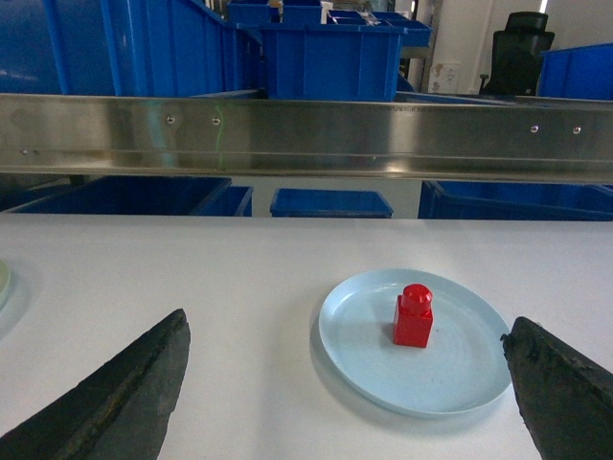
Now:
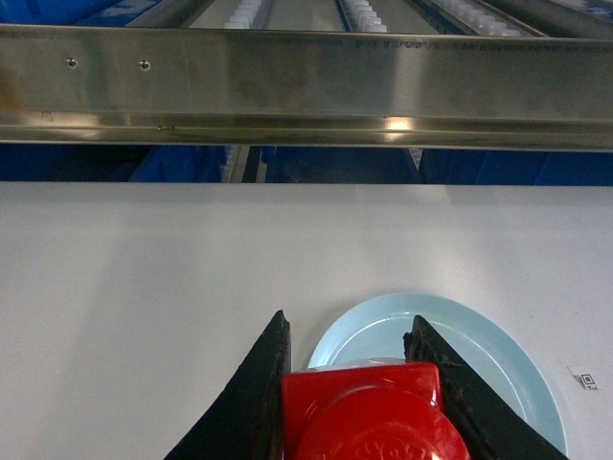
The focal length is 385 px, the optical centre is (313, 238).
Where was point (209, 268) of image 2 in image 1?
[245, 263]
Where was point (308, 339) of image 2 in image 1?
[322, 301]
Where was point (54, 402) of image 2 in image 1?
[132, 334]
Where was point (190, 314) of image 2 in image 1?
[231, 287]
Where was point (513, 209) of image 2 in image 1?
[476, 232]
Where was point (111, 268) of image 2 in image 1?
[171, 263]
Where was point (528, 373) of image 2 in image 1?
[487, 314]
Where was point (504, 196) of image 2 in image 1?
[468, 225]
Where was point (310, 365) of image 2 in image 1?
[324, 305]
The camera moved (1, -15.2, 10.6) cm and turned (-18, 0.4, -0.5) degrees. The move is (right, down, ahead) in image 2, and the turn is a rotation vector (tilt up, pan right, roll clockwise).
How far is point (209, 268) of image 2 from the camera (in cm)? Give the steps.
Match in image 1: (245, 263)
Lens distortion: small
With the camera's turn undone = (245, 263) rotated by (18, -0.4, 0.5) degrees = (240, 139)
Disparity in y = 139 - 268 = -129 px
Pixels from centre = 139 - 238 = -99 px
Depth = (focal length × move down - pixels from centre × move ahead) / disparity = (385 × (-15.2) - (-99) × 10.6) / (-129) = (-5852 - (-1049.4)) / (-129) = -4802.6 / (-129) = 37.2 cm
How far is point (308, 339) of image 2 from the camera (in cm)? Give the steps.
Match in image 1: (322, 301)
Lens distortion: small
With the camera's turn undone = (322, 301) rotated by (18, -0.4, 0.5) degrees = (319, 179)
Disparity in y = 179 - 339 = -160 px
Pixels from centre = 179 - 238 = -59 px
Depth = (focal length × move down - pixels from centre × move ahead) / disparity = (385 × (-15.2) - (-59) × 10.6) / (-160) = (-5852 - (-625.4)) / (-160) = -5226.6 / (-160) = 32.7 cm
